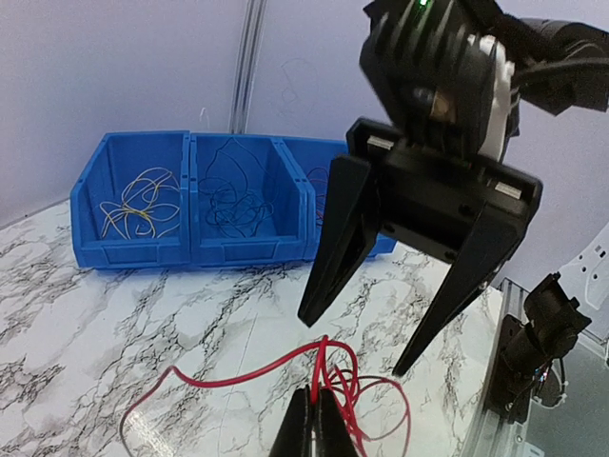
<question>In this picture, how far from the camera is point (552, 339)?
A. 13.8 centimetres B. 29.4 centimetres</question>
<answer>B. 29.4 centimetres</answer>
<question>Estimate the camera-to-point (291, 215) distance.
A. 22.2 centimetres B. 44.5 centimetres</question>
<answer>B. 44.5 centimetres</answer>
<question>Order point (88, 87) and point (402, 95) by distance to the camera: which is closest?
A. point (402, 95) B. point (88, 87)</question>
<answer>A. point (402, 95)</answer>
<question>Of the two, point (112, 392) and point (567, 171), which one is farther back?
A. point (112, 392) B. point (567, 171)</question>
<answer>B. point (567, 171)</answer>
